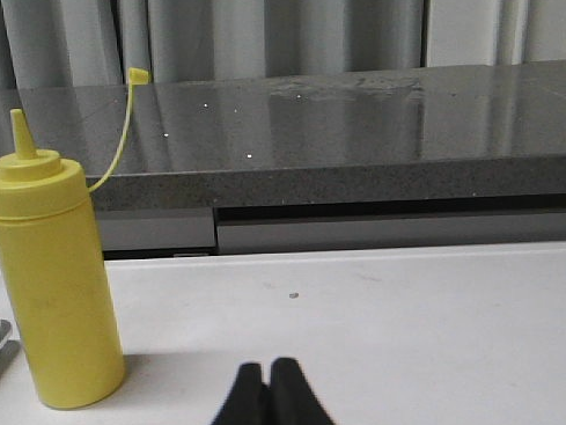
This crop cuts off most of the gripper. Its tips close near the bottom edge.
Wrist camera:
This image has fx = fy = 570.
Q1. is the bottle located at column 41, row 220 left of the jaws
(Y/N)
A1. Y

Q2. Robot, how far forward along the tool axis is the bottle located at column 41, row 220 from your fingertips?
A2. about 8.8 inches

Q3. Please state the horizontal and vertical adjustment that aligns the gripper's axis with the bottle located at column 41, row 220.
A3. 5.4 inches left and 1.3 inches down

